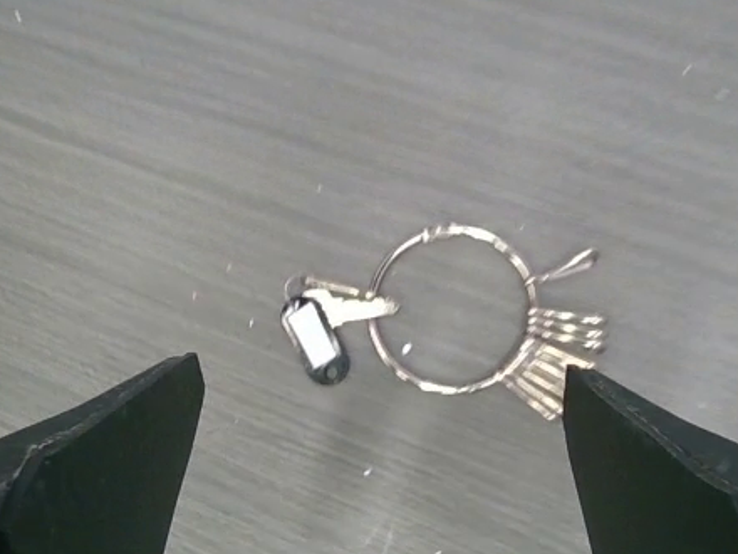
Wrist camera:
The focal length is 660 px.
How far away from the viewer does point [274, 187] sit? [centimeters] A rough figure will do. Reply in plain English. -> The depth is 35 centimeters.
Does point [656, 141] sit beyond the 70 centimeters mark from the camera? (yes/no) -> no
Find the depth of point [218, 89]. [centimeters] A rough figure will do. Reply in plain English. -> Depth: 37 centimeters.
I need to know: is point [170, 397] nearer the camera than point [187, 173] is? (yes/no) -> yes
